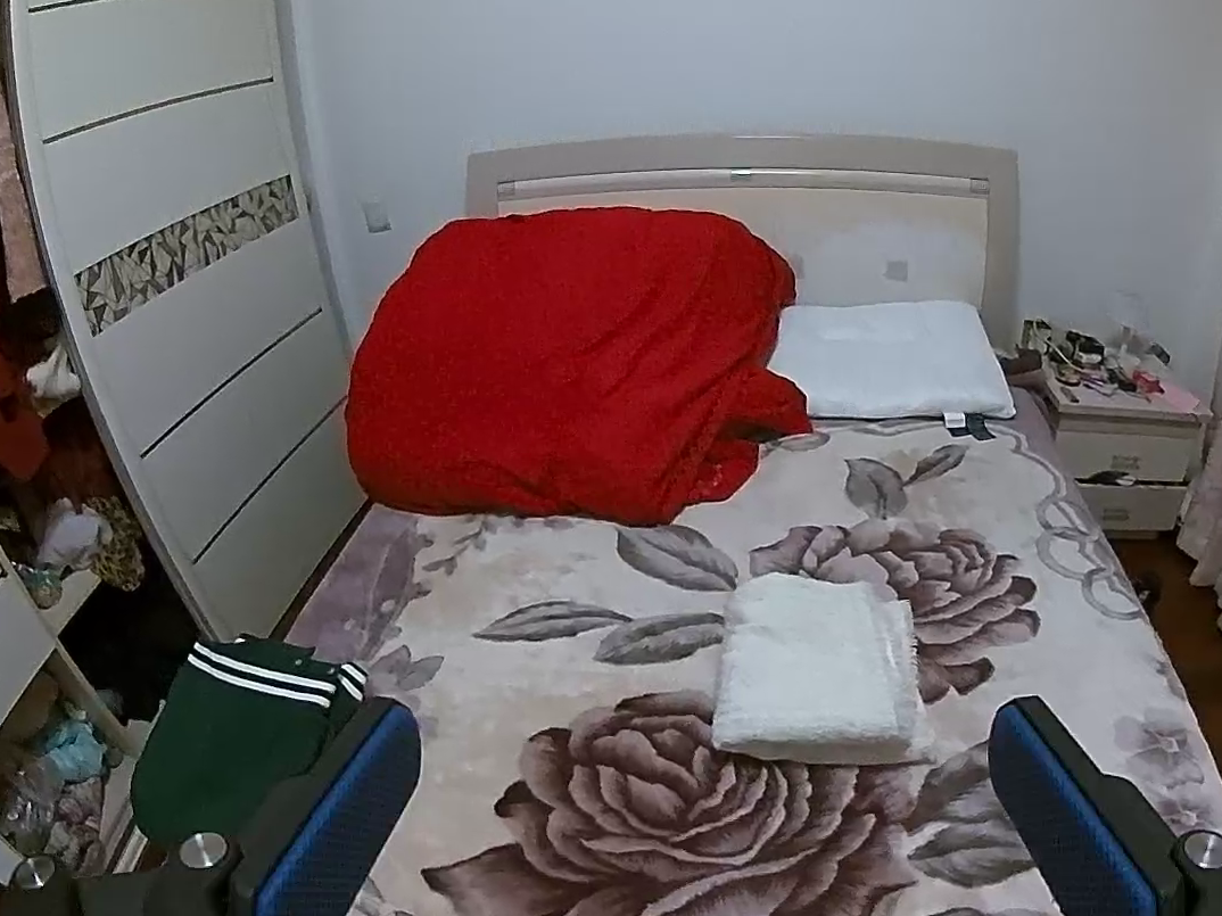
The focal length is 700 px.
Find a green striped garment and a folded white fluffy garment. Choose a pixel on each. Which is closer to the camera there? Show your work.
Green striped garment: at (230, 739), depth ≈ 70.1 cm
Folded white fluffy garment: at (818, 684), depth ≈ 82.1 cm
Depths: 70.1 < 82.1
Answer: green striped garment
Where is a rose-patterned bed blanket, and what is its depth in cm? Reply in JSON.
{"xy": [696, 864], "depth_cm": 70.2}
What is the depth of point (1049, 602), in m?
1.02
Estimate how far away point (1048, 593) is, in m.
1.03
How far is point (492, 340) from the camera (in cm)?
128.4
